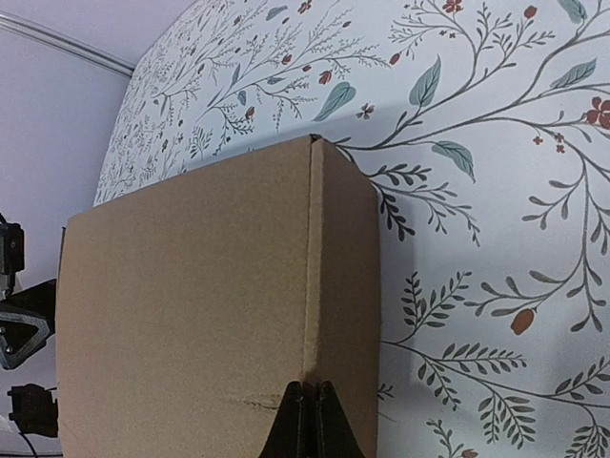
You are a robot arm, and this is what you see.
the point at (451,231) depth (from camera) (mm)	132
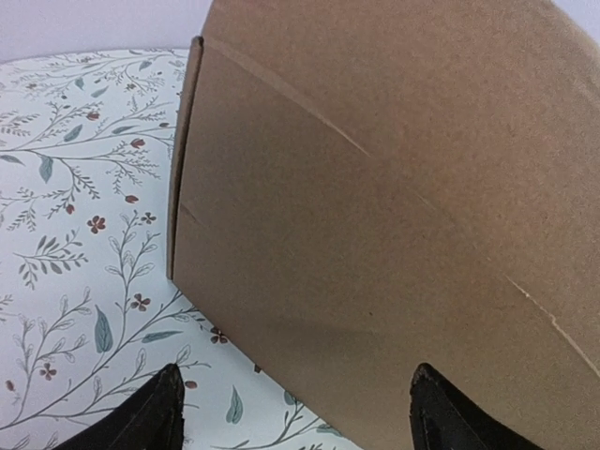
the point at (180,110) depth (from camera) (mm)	145
